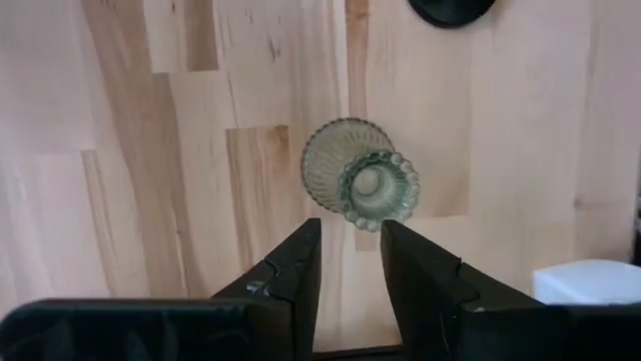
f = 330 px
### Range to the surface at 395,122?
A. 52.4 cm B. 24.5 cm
B

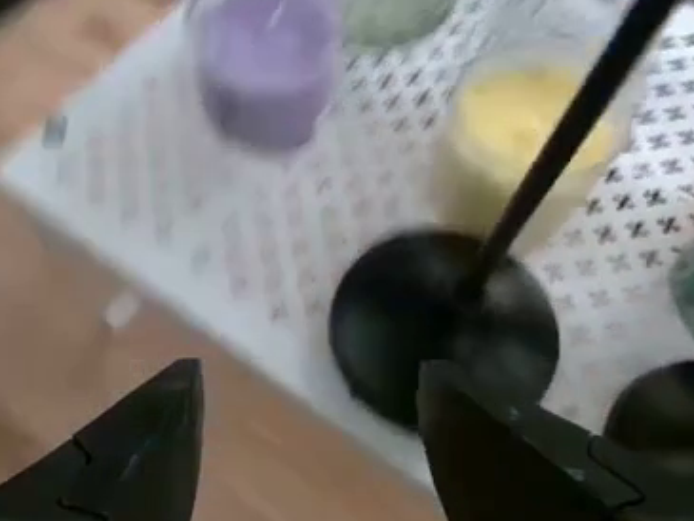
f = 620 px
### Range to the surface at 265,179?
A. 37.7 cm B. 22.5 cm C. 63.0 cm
B

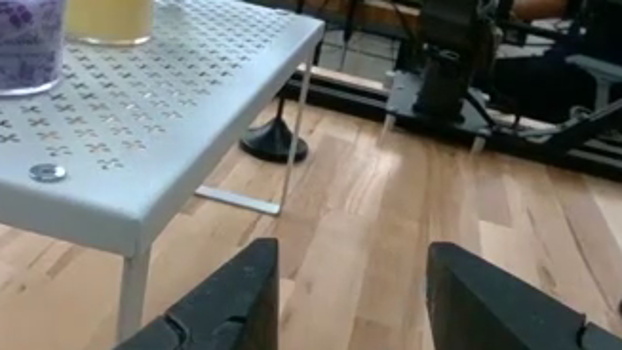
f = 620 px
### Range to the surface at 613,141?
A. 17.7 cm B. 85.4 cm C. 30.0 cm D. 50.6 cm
B

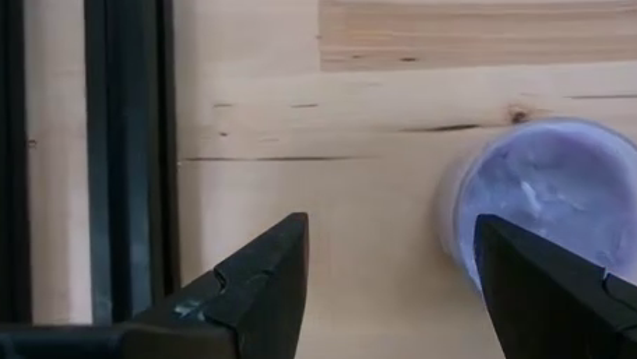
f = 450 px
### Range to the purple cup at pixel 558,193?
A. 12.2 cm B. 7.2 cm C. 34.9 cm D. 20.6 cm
A

